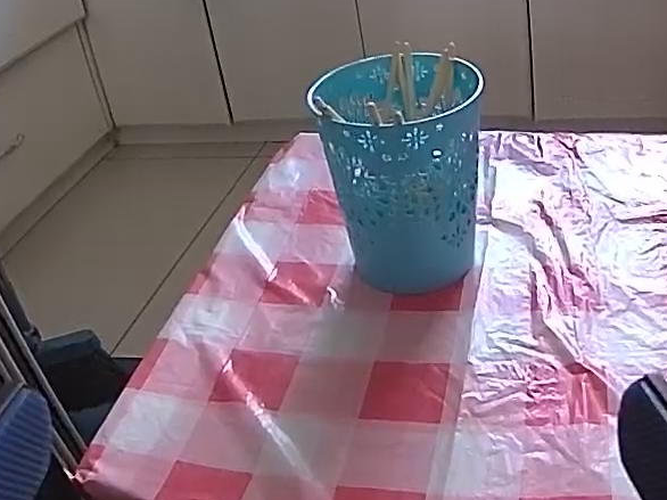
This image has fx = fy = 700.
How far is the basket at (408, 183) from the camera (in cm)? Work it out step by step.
Actual size ≈ 10.9 cm
Opposite edges: (330, 172), (479, 177)
Size in pixels = √((479 - 330)² + (177 - 172)²) = 149 px
Depth = focal length × actual size / size in pixels = 700 × 10.9 / 149 = 51.2 cm
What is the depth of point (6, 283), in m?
0.825
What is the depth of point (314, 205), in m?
0.677
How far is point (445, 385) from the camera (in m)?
0.456
